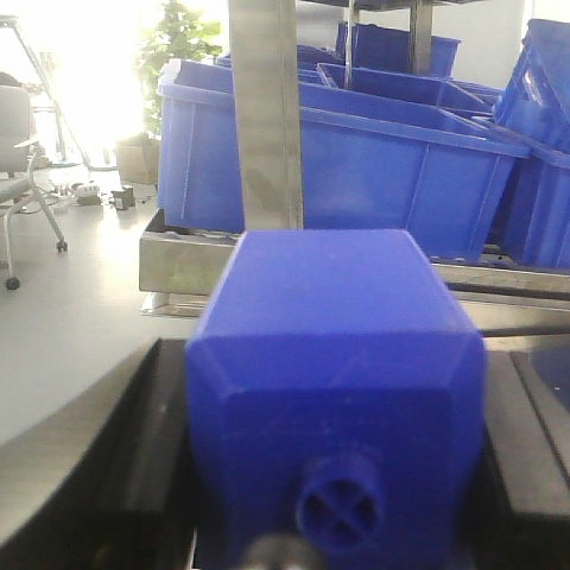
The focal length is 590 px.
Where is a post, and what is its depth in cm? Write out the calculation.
Position in the image: (267, 120)
Endpoints: (235, 115), (299, 113)
Span in pixels = √((299 − 235)² + (115 − 113)²) = 64 px
Actual span ≈ 6.2 cm
Depth = focal length × actual span ÷ span in pixels = 590 × 6.2 ÷ 64 = 57.2 cm
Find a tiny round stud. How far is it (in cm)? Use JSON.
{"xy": [339, 507], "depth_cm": 7.9}
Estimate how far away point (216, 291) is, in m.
0.099
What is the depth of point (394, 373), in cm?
7.8
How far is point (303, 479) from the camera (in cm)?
8.0
